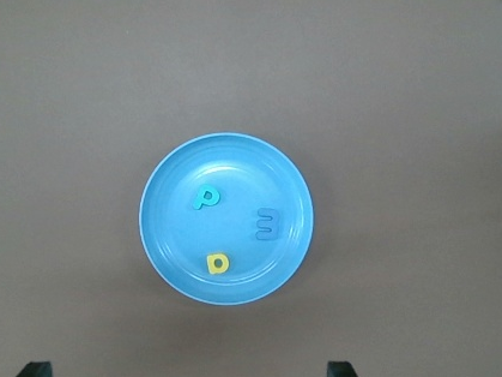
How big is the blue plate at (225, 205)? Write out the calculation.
Physical span ≈ 19.8 cm
Edges: (139, 219), (313, 219)
Span in pixels = 313 - 139 = 174 px
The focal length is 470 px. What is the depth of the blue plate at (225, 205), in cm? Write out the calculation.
Distance = focal length · physical span / span in pixels = 470 · 19.8 / 174 = 53.5 cm
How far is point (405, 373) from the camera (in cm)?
57.2
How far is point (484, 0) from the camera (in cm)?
53.5
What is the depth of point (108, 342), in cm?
56.4
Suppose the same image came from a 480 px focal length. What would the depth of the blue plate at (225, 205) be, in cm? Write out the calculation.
Distance = focal length · physical span / span in pixels = 480 · 19.8 / 174 = 54.6 cm
